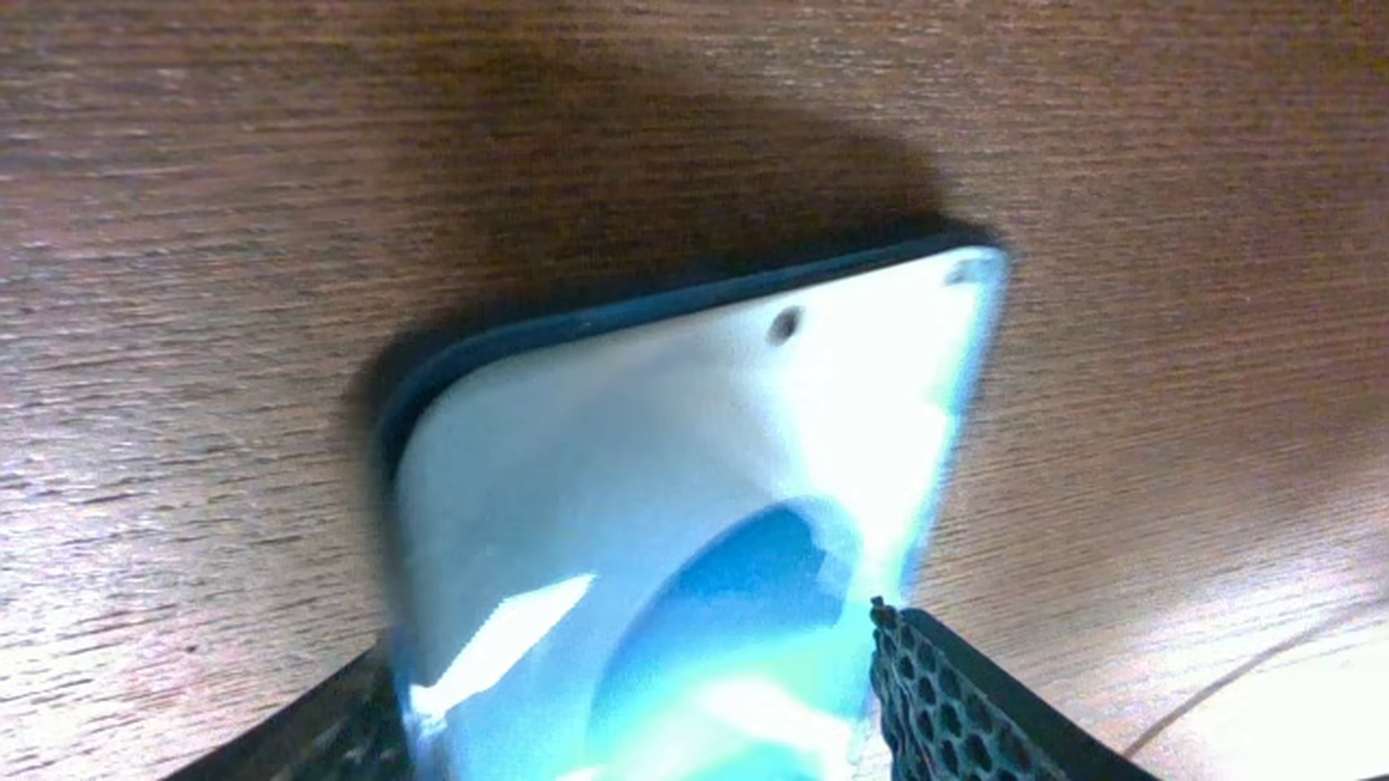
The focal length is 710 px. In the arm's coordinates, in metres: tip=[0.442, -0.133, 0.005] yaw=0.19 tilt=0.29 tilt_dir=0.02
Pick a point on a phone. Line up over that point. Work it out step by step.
Phone: at (663, 456)
Where the gripper would land: (684, 631)
Offset right in the picture ≈ -0.003 m
Offset up in the picture ≈ 0.029 m
Picture right, in the arm's axes = (cos(yaw), sin(yaw)) = (cos(0.19), sin(0.19)) = (0.982, 0.189)
Picture up, in the arm's axes = (-sin(yaw), cos(yaw)) = (-0.189, 0.982)
Move = offset right · picture right + offset up · picture up = -0.003 · (0.982, 0.189) + 0.029 · (-0.189, 0.982) = (-0.008, 0.028) m
Target = tip + move = (0.442, -0.133) + (-0.008, 0.028) = (0.434, -0.105) m
Length of the move = √((-0.008)² + 0.028²) = 0.029 m
Lined up before moving (within 0.02 m)? 0.029 ≥ 0.02, so no
